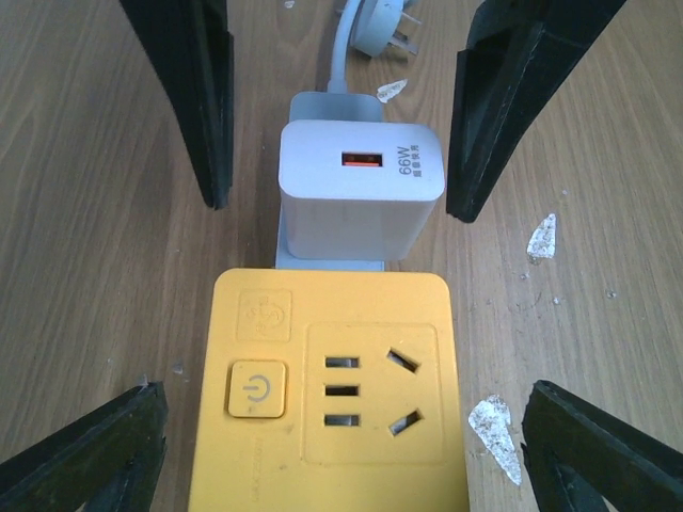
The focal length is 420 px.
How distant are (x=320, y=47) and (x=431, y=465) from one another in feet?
0.776

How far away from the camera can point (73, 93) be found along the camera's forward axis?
228 mm

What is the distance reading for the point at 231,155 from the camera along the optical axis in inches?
5.41

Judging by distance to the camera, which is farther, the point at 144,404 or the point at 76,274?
the point at 76,274

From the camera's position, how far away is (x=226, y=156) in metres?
0.133

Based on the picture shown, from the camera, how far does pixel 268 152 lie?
21.9cm

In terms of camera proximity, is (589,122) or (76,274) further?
(589,122)

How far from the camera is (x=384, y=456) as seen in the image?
8.9 cm

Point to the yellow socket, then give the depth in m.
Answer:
[331, 384], 0.094 m

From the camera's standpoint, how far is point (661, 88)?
0.251 metres

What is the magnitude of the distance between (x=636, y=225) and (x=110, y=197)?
0.267m

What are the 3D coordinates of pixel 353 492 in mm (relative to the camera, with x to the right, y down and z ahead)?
(3, 48, 86)

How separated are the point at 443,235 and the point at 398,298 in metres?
0.112

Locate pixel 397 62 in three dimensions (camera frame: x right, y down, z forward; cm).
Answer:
(3.4, -11.8, 24.8)

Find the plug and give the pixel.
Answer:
(361, 187)

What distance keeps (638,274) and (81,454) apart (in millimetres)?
234

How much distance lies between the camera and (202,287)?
0.190m

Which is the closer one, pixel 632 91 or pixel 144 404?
pixel 144 404

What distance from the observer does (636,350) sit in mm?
189
